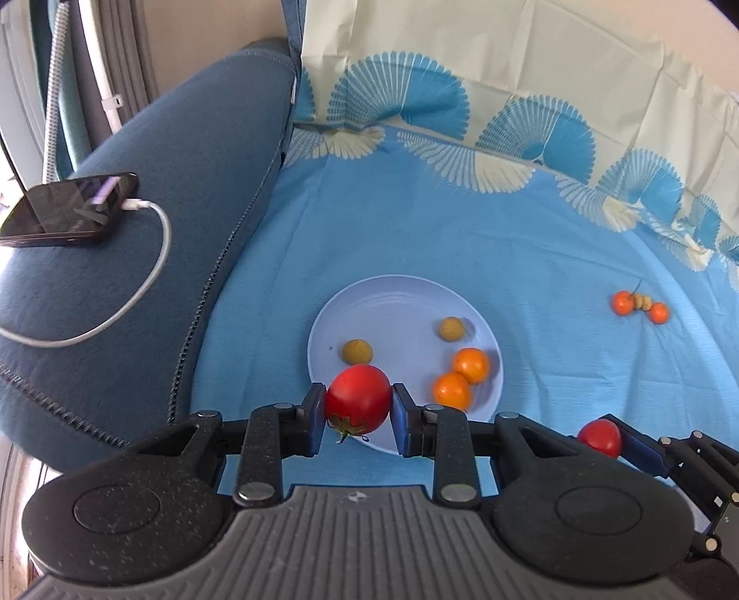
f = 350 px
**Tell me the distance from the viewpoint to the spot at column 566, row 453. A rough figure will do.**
Around 71 mm.

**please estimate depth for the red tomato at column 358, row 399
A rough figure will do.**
Around 124 mm.

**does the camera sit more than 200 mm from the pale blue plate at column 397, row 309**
Yes.

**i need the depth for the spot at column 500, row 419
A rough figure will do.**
Around 90 mm.

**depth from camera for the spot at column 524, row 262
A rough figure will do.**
Around 434 mm.

